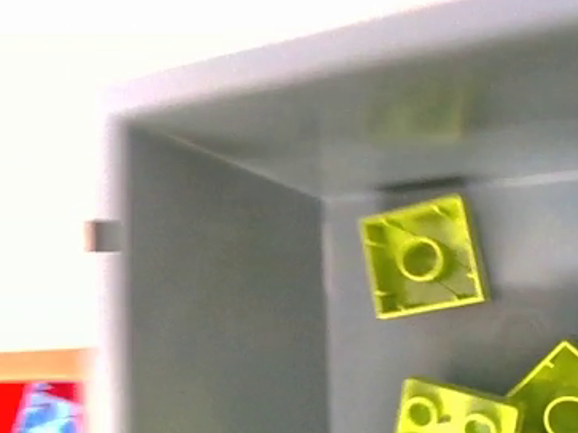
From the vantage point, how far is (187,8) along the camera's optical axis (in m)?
0.27

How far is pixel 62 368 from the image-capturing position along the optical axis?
182 millimetres

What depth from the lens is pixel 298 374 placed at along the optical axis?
19.2cm

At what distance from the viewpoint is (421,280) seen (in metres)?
0.20

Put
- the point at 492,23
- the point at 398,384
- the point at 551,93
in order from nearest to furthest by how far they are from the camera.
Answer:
1. the point at 492,23
2. the point at 551,93
3. the point at 398,384

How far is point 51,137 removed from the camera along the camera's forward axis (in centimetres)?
30.0

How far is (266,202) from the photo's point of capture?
183 millimetres

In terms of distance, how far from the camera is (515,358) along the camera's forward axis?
20.0cm

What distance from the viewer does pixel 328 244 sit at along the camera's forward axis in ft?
0.74

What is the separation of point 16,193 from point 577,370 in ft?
0.85

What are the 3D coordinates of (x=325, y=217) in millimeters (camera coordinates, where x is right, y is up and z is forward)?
(13, -1, 227)

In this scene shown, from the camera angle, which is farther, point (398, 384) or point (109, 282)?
point (398, 384)

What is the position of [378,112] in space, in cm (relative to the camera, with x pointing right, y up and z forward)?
(1.8, 2.2, 13.4)

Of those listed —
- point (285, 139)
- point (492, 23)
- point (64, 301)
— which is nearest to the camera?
point (492, 23)

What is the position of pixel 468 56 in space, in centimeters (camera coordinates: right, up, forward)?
(3.0, 2.6, 10.8)

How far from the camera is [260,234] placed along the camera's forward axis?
0.581ft

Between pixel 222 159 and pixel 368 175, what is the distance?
5.2 centimetres

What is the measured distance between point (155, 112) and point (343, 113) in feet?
0.13

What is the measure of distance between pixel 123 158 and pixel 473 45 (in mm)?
71

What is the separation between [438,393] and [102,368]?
97 millimetres

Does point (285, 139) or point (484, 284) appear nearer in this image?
point (285, 139)

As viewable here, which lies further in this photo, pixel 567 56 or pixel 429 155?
pixel 429 155

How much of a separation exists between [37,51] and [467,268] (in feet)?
0.77
